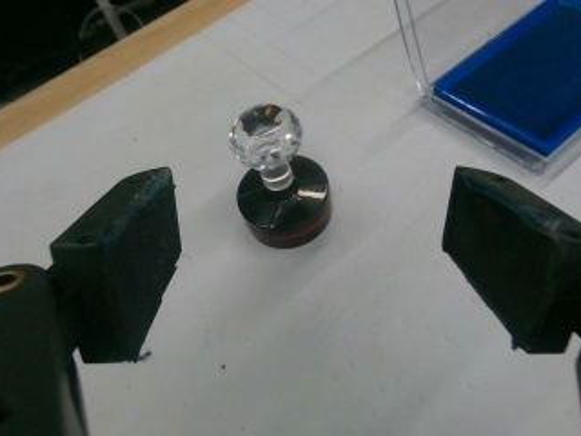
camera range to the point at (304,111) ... 285 millimeters
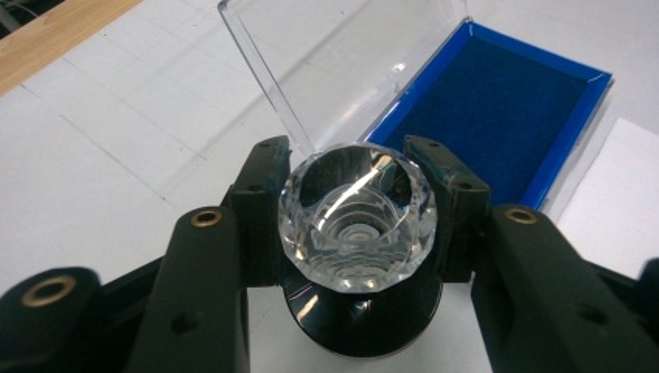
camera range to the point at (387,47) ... 218 millimeters
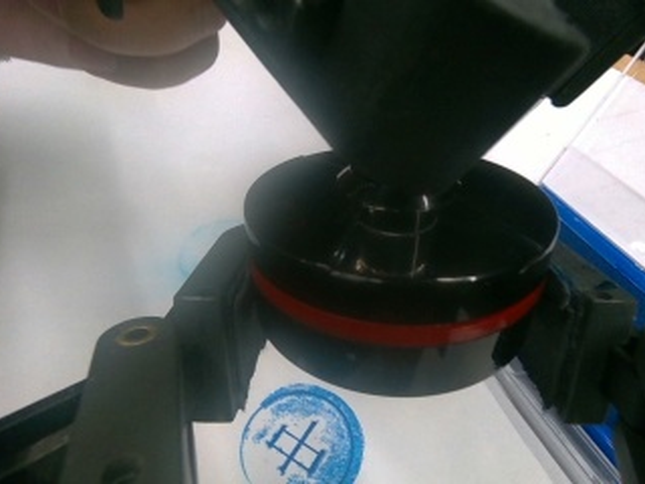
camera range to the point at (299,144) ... 282 millimeters
